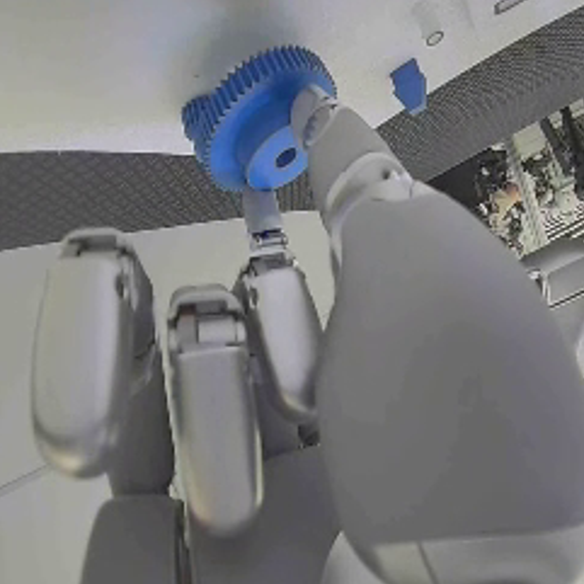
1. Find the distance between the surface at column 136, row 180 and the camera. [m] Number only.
0.203
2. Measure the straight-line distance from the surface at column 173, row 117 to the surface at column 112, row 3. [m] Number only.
0.070
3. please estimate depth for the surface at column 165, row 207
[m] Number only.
0.265
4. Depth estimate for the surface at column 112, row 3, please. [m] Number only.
0.079
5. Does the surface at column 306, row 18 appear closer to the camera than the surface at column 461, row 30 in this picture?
yes
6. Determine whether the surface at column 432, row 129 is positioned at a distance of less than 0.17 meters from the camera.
no
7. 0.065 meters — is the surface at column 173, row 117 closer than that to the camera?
no
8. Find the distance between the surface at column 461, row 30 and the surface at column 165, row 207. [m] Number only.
0.242
